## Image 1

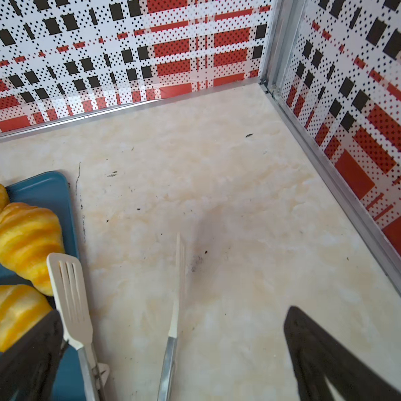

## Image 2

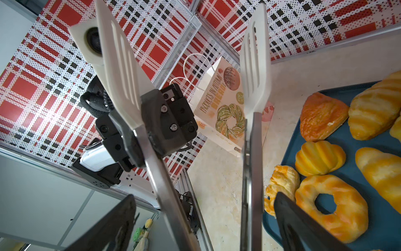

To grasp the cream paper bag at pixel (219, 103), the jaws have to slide right.
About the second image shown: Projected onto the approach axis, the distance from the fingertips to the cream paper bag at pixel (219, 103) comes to thirty-three centimetres.
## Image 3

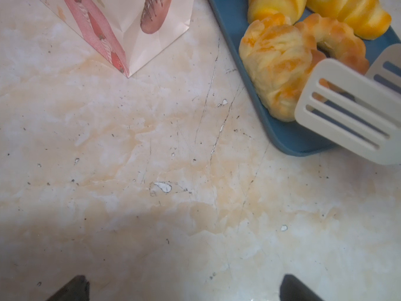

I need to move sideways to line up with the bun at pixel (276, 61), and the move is ten centimetres right.
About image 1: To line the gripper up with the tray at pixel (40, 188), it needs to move twenty-one centimetres left.
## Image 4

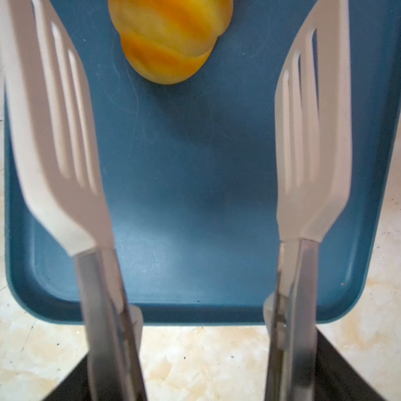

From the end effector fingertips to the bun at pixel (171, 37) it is twelve centimetres.
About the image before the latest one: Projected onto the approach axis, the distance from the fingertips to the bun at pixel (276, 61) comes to seventeen centimetres.
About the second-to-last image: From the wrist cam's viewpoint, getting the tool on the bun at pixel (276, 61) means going up.
